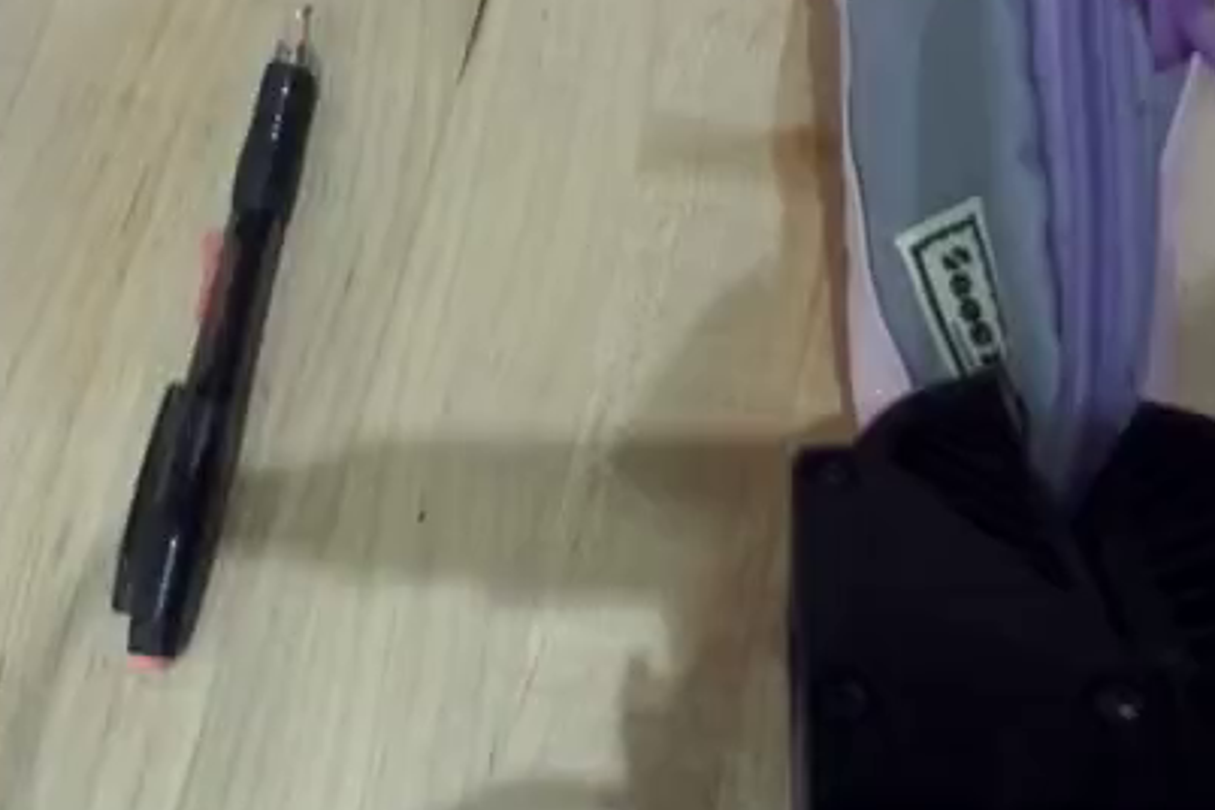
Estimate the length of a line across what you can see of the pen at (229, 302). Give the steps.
Physical size ≈ 14.8 cm
Endpoints: (139, 663), (303, 6)
Size in pixels = √((303 − 139)² + (663 − 6)²) = 677 px
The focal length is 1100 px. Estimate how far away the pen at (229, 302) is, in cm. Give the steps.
Distance = focal length × physical size ÷ size in pixels = 1100 × 14.8 ÷ 677 = 24.0 cm
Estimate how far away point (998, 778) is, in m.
0.113
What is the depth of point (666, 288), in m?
0.254
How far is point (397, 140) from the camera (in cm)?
25.4
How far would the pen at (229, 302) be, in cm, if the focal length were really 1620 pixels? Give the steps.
Distance = focal length × physical size ÷ size in pixels = 1620 × 14.8 ÷ 677 = 35.4 cm
